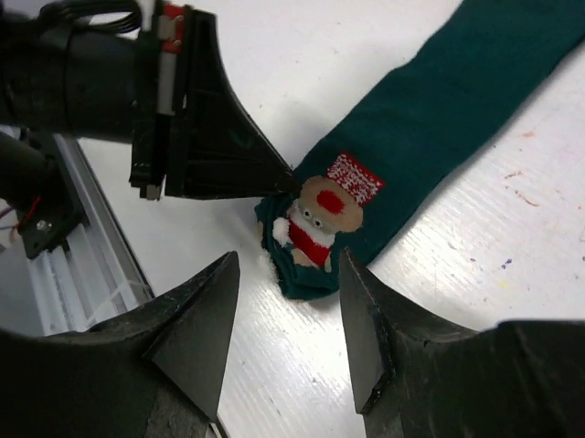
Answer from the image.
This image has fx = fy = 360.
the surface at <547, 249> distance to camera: 0.18m
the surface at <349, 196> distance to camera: 0.23m
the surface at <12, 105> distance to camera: 0.17m
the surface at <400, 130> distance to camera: 0.23m
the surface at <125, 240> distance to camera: 0.32m
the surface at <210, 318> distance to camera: 0.10m
